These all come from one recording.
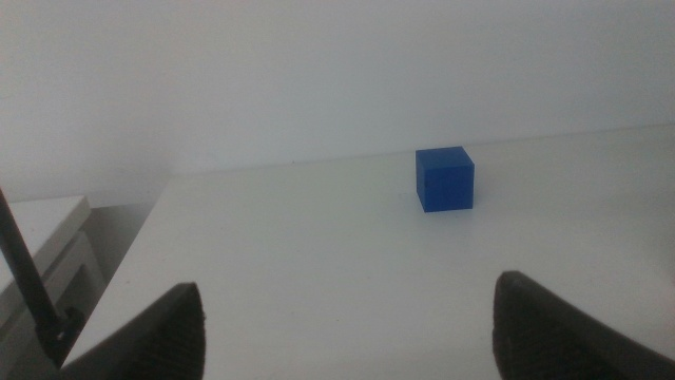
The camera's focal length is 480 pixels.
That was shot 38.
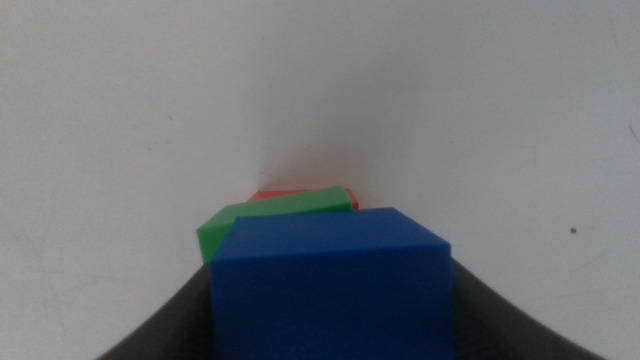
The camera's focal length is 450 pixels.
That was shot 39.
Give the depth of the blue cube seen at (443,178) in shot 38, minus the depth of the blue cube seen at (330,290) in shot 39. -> 38.4 centimetres
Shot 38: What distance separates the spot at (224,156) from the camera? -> 63.1 centimetres
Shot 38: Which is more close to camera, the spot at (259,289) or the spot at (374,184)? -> The spot at (259,289)
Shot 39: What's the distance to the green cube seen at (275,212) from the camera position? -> 15.1 centimetres
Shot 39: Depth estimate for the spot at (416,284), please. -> 9.7 centimetres
